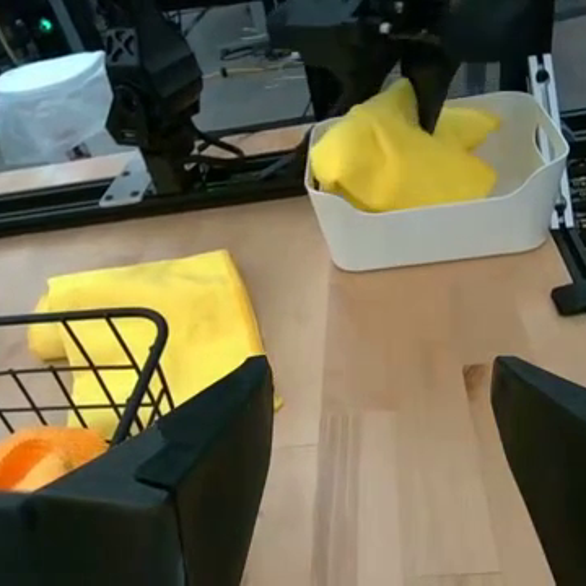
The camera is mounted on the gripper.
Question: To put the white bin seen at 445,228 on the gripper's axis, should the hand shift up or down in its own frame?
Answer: down

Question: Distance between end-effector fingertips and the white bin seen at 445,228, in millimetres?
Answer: 317

